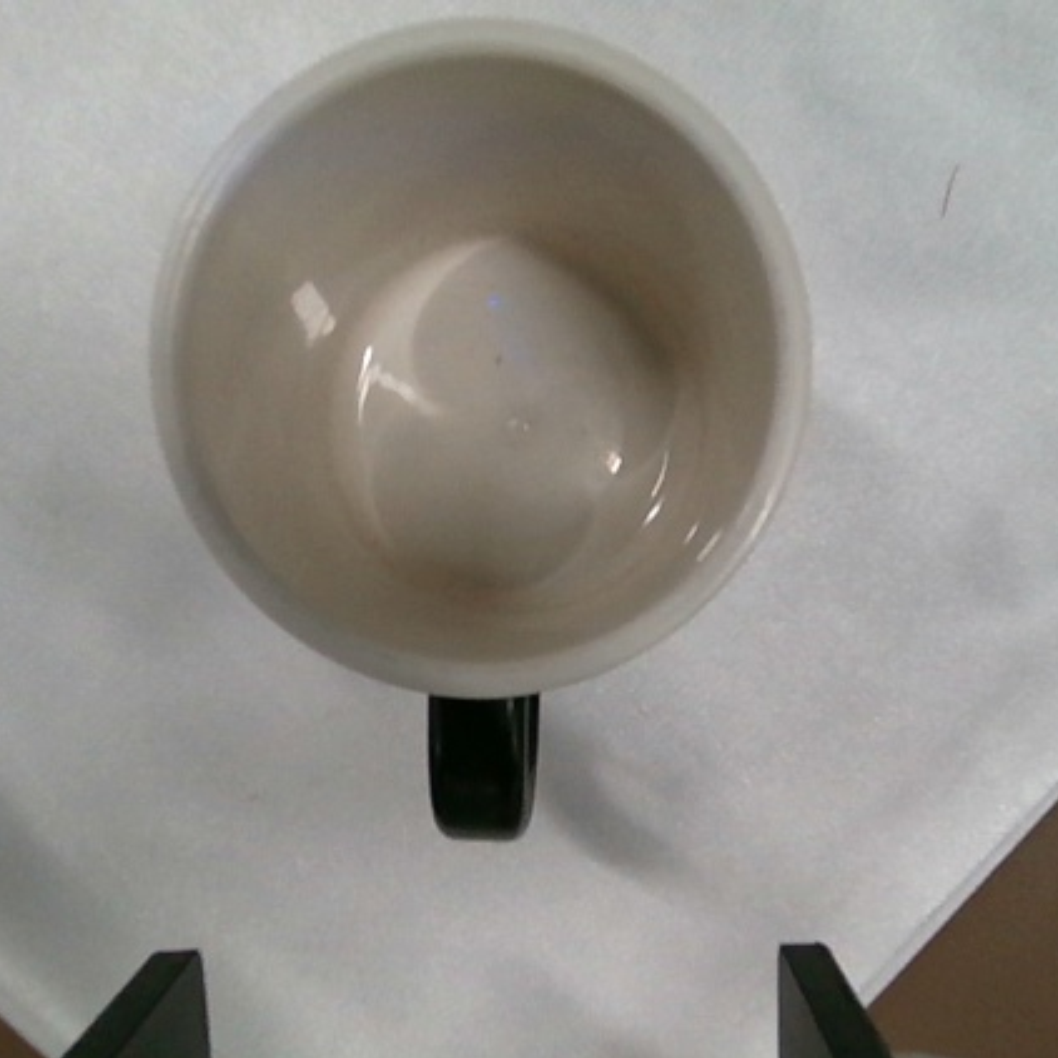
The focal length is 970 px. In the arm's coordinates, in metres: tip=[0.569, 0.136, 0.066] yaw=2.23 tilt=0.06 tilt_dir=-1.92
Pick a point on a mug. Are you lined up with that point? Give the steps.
Mug: pixel (485, 324)
Where the gripper would land: (518, 848)
Error right in the picture ≈ -0.006 m
Error up in the picture ≈ 0.120 m
Picture right, in the arm's axes = (cos(yaw), sin(yaw)) = (cos(2.23), sin(2.23)) = (-0.612, 0.790)
Picture up, in the arm's axes = (-sin(yaw), cos(yaw)) = (-0.790, -0.612)
Move = error right · picture right + error up · picture up = -0.006 · (-0.612, 0.790) + 0.120 · (-0.790, -0.612) = (-0.091, -0.078) m
Goal = tip + move = (0.569, 0.136) + (-0.091, -0.078) = (0.478, 0.058) m
Distance to move = √((-0.091)² + (-0.078)²) = 0.120 m
Lined up (within 0.02 m)? 0.120 ≥ 0.02, so no
